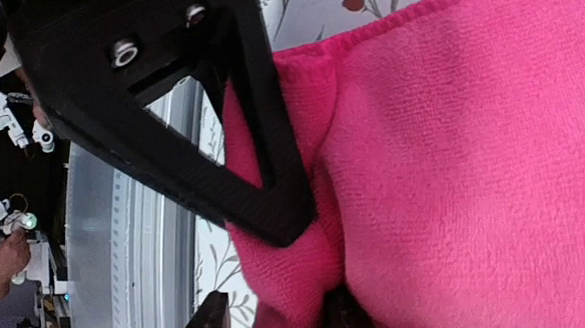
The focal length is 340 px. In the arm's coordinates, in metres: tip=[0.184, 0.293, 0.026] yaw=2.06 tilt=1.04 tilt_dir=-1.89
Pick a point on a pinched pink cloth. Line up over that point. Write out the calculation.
Pinched pink cloth: at (442, 116)
Going straight down, the gripper lands at: (277, 304)
Gap right in the picture ≈ 0.051 m
Gap up in the picture ≈ 0.047 m
Picture right, in the arm's axes = (cos(yaw), sin(yaw)) = (cos(2.06), sin(2.06)) = (-0.470, 0.883)
Picture up, in the arm's axes = (-sin(yaw), cos(yaw)) = (-0.883, -0.470)
Move = gap right * picture right + gap up * picture up = 0.051 * (-0.470, 0.883) + 0.047 * (-0.883, -0.470) = (-0.065, 0.023) m
Goal = tip + move = (0.184, 0.293) + (-0.065, 0.023) = (0.119, 0.316) m
Distance to move = sqrt((-0.065)^2 + 0.023^2) = 0.069 m
Lined up before moving (within 0.02 m)? 0.069 >= 0.02, so no
